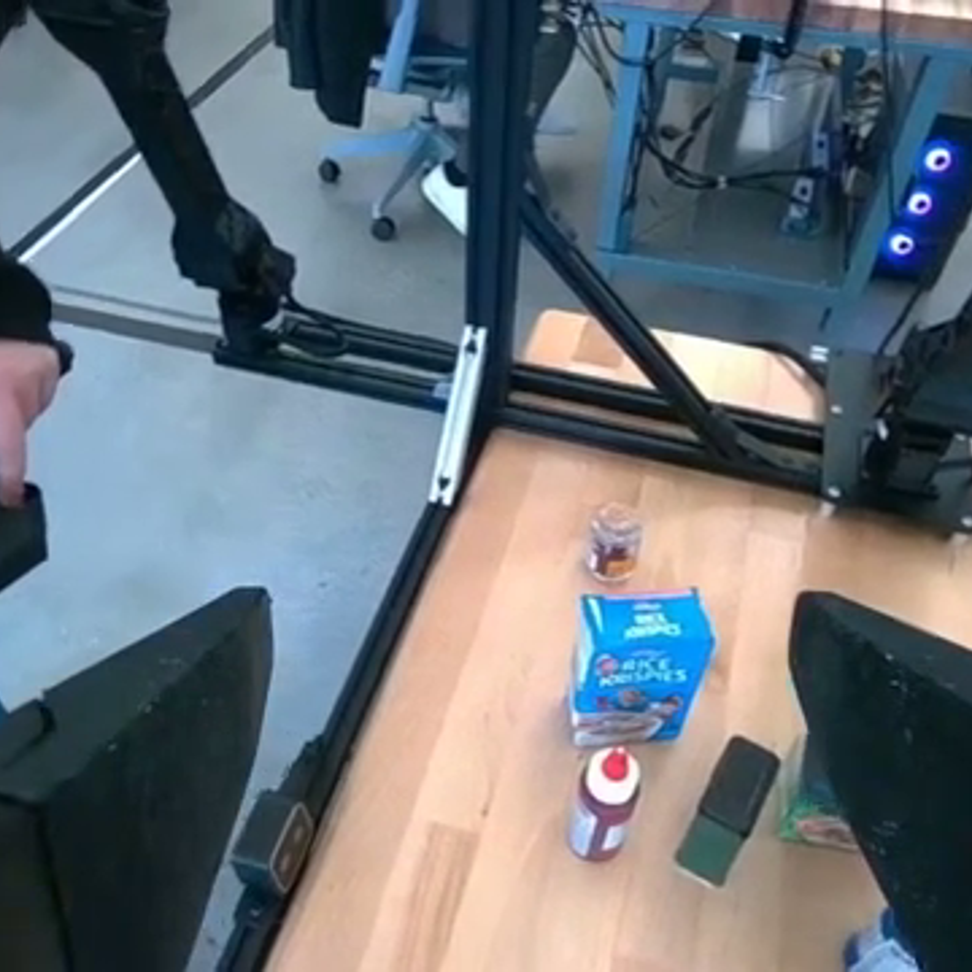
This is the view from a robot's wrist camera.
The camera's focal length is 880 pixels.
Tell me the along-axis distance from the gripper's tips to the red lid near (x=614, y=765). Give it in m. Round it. About 0.30 meters
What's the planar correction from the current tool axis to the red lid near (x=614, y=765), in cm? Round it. Right by 8 centimeters, down by 26 centimeters
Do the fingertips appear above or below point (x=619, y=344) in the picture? Below
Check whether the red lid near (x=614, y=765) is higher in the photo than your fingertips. No
